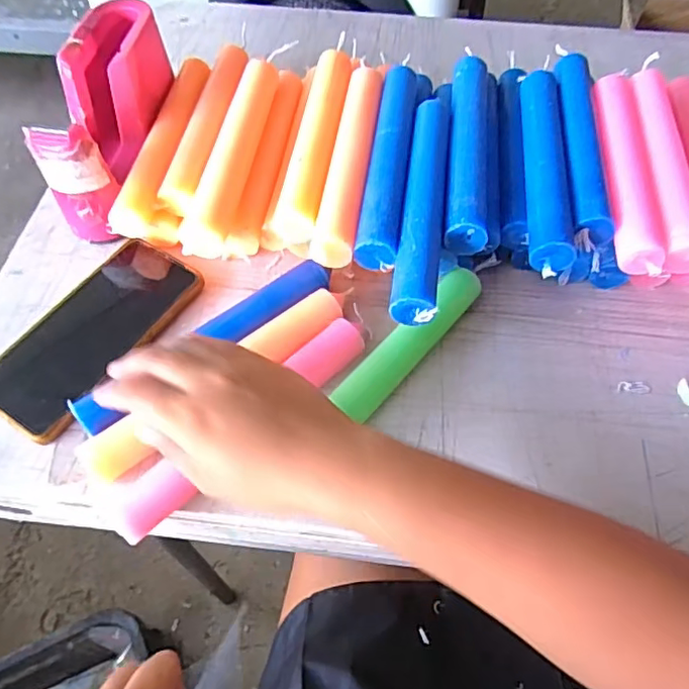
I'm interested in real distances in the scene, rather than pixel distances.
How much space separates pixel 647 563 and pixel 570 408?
14.4cm

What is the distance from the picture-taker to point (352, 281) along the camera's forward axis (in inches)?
17.36

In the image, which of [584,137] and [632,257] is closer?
[632,257]

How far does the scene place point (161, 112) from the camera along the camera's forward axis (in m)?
0.49

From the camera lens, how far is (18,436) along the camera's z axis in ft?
1.24

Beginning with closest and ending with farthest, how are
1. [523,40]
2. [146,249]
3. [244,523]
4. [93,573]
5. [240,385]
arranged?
1. [240,385]
2. [244,523]
3. [146,249]
4. [523,40]
5. [93,573]

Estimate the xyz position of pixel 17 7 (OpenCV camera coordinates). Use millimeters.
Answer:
(-859, -886, 1513)

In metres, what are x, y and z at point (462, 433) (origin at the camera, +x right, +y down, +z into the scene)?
(0.078, 0.059, 0.382)

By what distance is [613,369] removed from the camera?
1.332 feet

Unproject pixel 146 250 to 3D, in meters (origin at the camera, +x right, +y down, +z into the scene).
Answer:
(-0.160, -0.077, 0.468)

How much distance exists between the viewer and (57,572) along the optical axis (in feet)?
3.39

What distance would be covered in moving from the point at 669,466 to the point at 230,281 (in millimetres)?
334

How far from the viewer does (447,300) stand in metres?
0.42

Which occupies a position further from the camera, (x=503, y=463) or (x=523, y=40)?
(x=523, y=40)

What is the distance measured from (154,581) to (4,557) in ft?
0.92

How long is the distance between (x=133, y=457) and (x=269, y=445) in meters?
0.12

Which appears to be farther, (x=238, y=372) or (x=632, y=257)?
(x=632, y=257)

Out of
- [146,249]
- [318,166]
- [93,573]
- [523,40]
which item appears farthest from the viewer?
[93,573]

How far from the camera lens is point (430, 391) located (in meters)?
0.40

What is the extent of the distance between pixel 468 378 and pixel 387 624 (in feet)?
0.76

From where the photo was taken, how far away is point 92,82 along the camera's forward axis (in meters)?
0.47

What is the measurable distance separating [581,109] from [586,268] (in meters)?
0.13

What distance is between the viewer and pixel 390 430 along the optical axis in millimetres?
382
